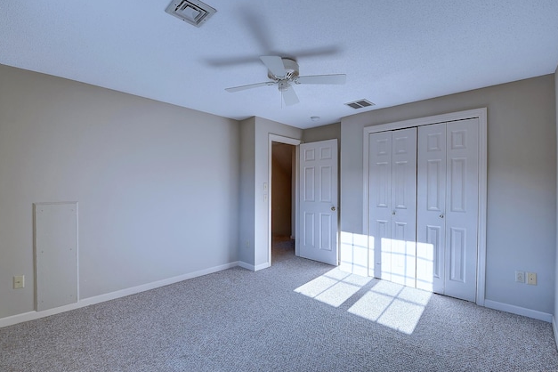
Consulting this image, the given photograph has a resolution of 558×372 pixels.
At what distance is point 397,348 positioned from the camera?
6.87ft

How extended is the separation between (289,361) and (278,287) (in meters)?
1.44

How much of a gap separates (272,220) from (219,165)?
316 cm

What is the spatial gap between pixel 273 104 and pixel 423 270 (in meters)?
2.89

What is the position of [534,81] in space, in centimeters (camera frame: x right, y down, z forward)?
(254, -104, 257)

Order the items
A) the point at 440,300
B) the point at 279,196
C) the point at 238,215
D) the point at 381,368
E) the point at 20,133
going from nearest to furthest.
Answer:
the point at 381,368
the point at 20,133
the point at 440,300
the point at 238,215
the point at 279,196

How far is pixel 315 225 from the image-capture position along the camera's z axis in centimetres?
458

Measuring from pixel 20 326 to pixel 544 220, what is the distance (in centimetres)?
508

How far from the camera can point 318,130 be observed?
471 cm

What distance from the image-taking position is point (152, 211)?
3341mm

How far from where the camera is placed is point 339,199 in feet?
14.1

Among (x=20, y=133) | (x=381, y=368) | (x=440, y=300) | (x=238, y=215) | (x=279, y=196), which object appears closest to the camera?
(x=381, y=368)

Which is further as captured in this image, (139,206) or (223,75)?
(139,206)

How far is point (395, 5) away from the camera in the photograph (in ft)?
5.25

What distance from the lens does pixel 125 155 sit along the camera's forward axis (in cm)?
311

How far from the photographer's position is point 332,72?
249 centimetres

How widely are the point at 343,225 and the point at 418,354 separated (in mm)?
2178

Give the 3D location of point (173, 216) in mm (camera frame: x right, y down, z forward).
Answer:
(-1455, 421, 3541)

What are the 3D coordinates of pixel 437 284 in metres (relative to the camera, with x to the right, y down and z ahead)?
(1.94, 1.20, 3.16)

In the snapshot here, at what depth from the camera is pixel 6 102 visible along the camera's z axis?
2.40 meters

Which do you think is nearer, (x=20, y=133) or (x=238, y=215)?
(x=20, y=133)

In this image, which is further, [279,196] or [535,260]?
[279,196]

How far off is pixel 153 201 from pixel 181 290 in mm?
1190
